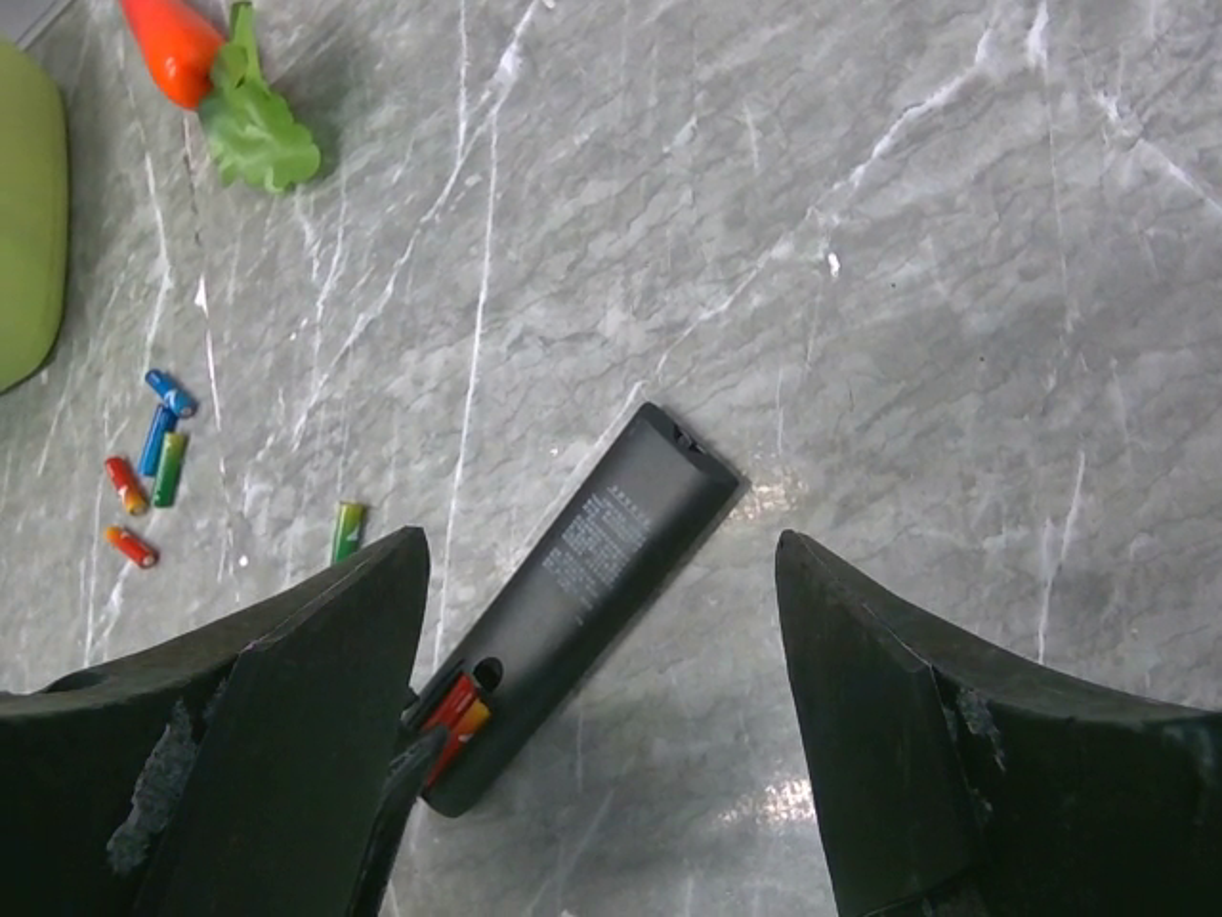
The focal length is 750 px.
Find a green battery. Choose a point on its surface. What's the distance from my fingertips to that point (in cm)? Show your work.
Where the fingertips would meet: pixel (598, 547), depth ≈ 14.9 cm
Green battery: pixel (176, 440), depth ≈ 42.5 cm
Ahead = object depth − fingertip depth = 42.5 − 14.9 = 27.6 cm
Right of the fingertips ≈ -25.1 cm
Down from the fingertips ≈ -2.6 cm
Total distance = √(ahead² + right² + down²) = √(27.6² + (-25.1)² + (-2.6)²) = 37.4 cm
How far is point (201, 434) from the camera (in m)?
0.424
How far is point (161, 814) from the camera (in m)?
0.066
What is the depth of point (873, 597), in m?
0.105
